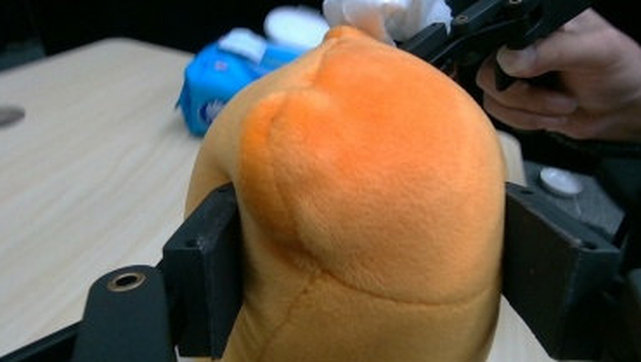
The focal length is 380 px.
Which one is closer to the lens, the point at x=328, y=116 or the point at x=11, y=59, in this image?
point at x=328, y=116
Q: distance between the point at x=11, y=59 and the point at x=281, y=343? Measure in millimetres. Number only.
2362
In terms of depth, which comes first from the camera: the point at x=210, y=354 or the point at x=174, y=184?
point at x=210, y=354
So which is further, the point at x=298, y=269 or the point at x=18, y=40?
point at x=18, y=40
